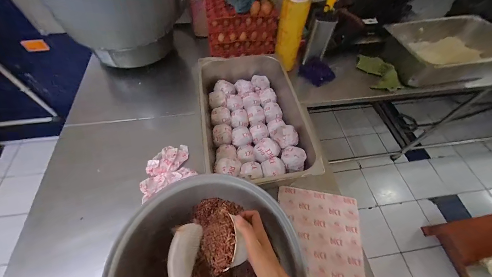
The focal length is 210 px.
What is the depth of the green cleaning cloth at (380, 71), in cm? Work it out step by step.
Edges: (358, 55), (403, 87)
Real span ≈ 25.7 cm
Apparent span = √((403 − 358)² + (87 − 55)²) = 55 px
Distance = focal length × real span ÷ apparent span = 210 × 25.7 ÷ 55 = 98.1 cm
